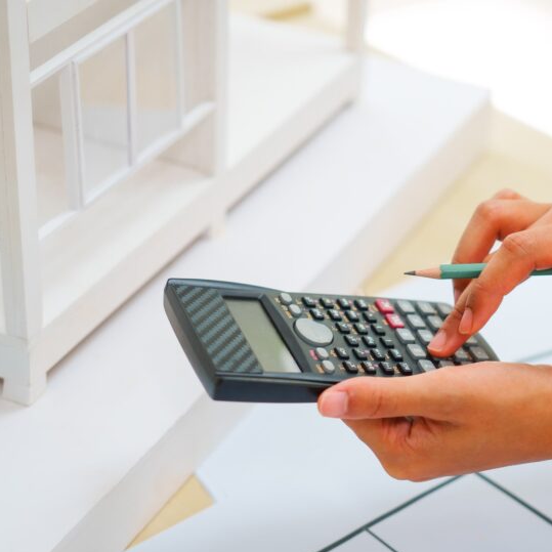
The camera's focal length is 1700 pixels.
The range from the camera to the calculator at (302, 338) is 76 cm.
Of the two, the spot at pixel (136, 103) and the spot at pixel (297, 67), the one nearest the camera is the spot at pixel (136, 103).
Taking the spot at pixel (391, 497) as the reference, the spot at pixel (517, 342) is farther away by 13 cm.
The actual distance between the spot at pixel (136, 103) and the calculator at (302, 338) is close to 20 cm.
